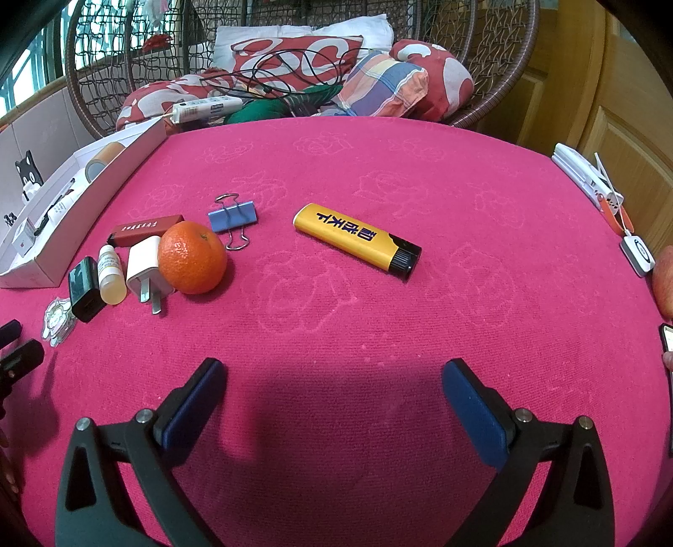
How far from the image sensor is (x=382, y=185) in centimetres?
20.1

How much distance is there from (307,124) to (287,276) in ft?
0.826

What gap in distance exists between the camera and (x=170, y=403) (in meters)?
0.068

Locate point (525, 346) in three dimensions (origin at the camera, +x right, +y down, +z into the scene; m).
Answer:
(0.110, 0.035, 0.115)

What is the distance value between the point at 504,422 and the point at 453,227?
146mm

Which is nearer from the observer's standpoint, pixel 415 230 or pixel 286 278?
pixel 286 278

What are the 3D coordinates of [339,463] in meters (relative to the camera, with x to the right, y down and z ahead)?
(0.002, 0.073, 0.088)

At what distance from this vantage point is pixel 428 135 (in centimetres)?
27.8

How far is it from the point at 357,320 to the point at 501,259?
0.114 m

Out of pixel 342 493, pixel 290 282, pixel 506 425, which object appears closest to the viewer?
pixel 506 425

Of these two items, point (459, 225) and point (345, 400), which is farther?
point (459, 225)

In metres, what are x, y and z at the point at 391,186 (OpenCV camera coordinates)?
(0.048, -0.081, 0.200)

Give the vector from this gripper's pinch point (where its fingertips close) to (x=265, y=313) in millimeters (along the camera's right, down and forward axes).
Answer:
(-36, -22, 1)

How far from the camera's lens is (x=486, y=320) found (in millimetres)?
126

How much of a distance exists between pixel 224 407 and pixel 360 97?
1.528 feet

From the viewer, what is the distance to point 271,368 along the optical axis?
0.371 ft

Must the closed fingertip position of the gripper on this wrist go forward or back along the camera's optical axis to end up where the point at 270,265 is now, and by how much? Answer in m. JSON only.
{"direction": "forward", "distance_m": 0.020}

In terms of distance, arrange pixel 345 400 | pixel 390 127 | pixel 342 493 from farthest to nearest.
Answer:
pixel 390 127 > pixel 345 400 > pixel 342 493

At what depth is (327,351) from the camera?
0.119 m

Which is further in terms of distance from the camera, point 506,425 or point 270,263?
point 270,263

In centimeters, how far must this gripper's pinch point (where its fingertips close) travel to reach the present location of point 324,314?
2.2

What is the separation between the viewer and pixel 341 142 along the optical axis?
9.89 inches

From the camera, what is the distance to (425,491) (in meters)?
0.078

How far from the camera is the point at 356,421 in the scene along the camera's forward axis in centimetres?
9.9

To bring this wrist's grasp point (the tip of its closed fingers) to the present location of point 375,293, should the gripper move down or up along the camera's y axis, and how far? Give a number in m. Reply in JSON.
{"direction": "up", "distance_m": 0.032}

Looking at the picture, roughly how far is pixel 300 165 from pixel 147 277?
0.165 metres

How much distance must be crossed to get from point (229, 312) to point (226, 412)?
53 millimetres
